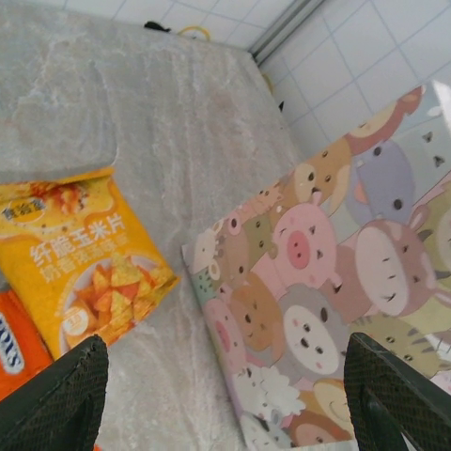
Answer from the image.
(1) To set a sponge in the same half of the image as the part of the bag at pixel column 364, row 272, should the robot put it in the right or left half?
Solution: right
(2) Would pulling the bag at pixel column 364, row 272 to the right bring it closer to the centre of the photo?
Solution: no
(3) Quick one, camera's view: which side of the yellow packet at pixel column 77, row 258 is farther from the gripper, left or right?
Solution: left
